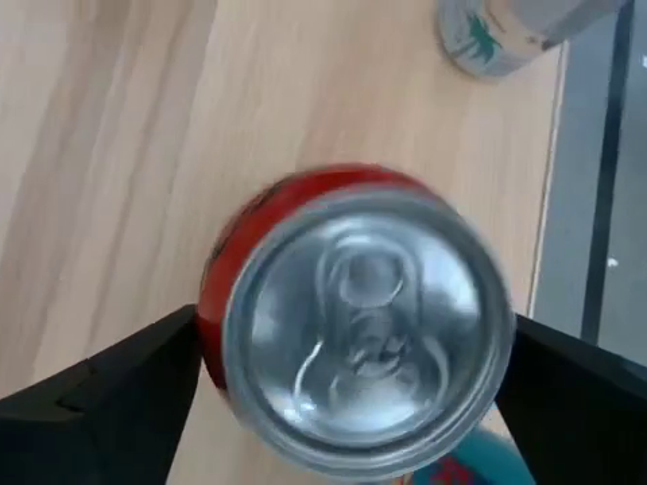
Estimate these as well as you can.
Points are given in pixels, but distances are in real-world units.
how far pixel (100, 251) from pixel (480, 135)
8.5 in

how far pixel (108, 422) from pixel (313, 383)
1.4 in

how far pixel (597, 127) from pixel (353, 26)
62.1 in

